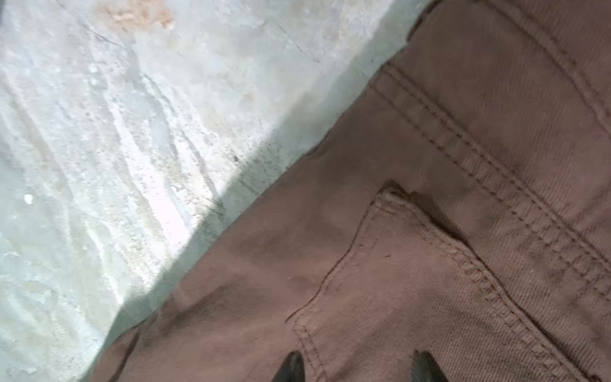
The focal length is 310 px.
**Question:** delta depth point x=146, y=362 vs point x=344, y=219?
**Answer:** 2.3 in

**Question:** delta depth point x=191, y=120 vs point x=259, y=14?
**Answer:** 1.2 in

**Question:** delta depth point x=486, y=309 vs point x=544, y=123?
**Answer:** 0.9 in

